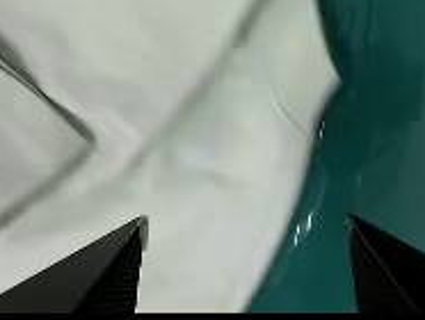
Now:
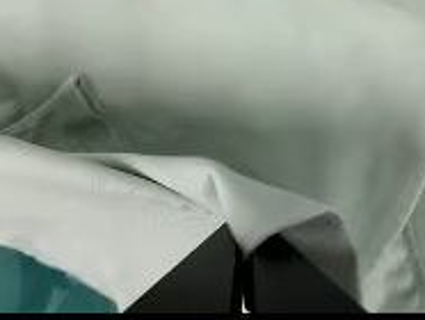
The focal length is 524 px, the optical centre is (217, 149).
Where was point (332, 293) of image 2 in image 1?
on the gripper
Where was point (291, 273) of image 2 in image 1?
on the gripper
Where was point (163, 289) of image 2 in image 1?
on the gripper
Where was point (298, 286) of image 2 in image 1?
on the gripper
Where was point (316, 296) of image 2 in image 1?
on the gripper
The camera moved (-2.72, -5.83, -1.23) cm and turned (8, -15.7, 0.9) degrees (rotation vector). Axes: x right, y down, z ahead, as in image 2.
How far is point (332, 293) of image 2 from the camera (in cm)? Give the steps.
Same point in image 1: it moves with the camera, so can't triangulate
Depth by eye ~ 11.3 cm
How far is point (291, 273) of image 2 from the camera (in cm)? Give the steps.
Same point in image 1: it moves with the camera, so can't triangulate
Depth by eye ~ 12.2 cm
